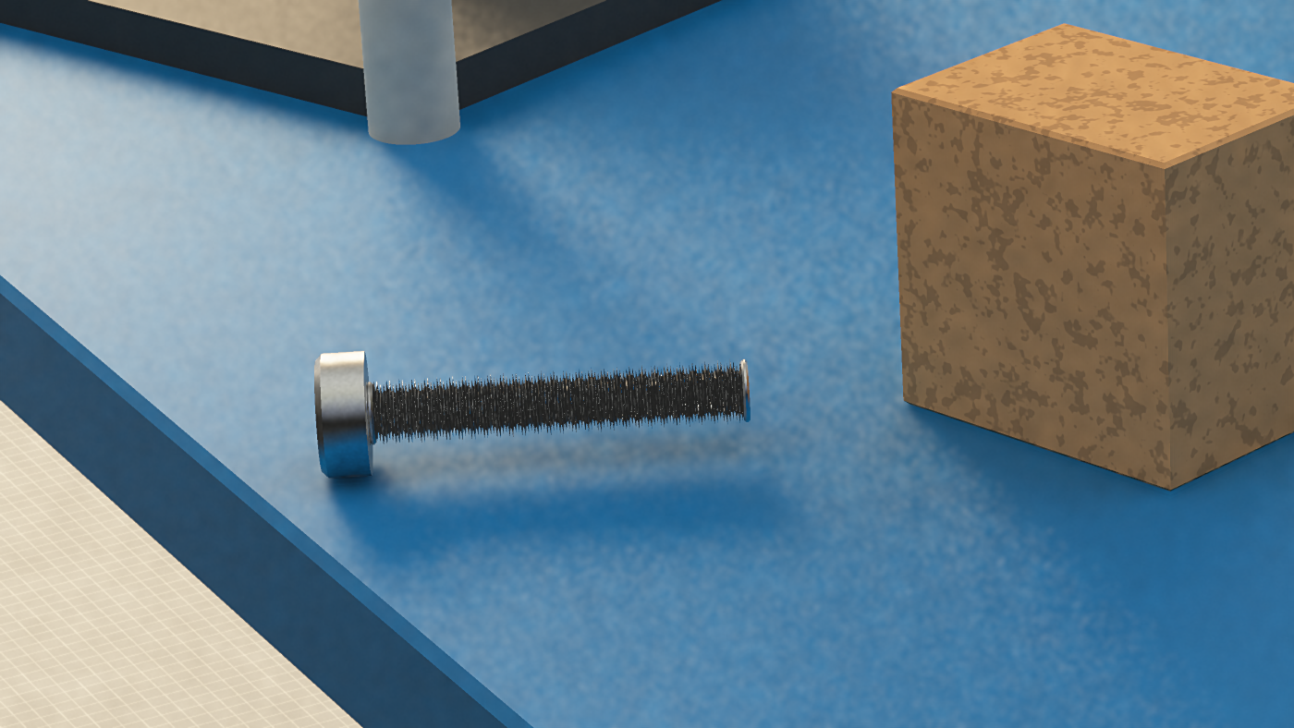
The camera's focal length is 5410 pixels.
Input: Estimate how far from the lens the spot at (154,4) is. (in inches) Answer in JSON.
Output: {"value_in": 47.9}
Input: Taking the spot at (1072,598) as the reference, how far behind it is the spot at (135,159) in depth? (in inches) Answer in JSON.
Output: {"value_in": 9.1}
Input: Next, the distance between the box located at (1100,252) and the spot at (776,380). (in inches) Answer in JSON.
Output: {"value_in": 3.5}
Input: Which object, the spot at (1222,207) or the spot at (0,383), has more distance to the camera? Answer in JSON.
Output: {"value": "spot at (0,383)"}
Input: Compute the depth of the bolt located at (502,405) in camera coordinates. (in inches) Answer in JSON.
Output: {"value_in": 38.7}
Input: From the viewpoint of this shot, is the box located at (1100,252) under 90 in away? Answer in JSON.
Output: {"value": true}
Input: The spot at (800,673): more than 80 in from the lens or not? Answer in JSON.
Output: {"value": false}
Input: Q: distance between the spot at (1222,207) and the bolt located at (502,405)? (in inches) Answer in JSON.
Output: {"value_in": 5.3}
